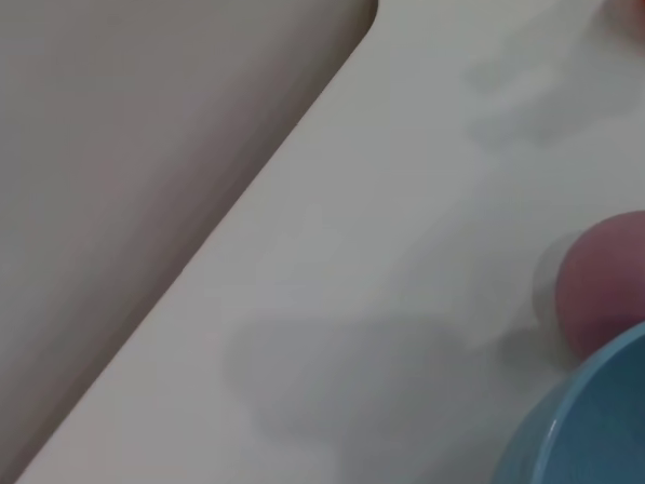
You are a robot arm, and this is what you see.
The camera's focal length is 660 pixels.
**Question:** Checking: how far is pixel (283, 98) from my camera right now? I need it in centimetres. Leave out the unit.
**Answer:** 39.9

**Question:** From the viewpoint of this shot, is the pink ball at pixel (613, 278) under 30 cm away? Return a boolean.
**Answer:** True

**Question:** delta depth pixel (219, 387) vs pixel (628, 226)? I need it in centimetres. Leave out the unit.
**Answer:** 6.1

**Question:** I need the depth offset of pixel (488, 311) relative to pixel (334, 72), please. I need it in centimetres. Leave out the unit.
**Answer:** -13.5

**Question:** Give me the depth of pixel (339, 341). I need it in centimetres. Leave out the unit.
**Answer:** 30.6

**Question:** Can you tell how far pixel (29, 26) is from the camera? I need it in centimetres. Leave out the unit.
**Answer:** 24.3

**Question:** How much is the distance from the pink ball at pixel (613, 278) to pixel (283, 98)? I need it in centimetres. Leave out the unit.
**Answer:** 22.6

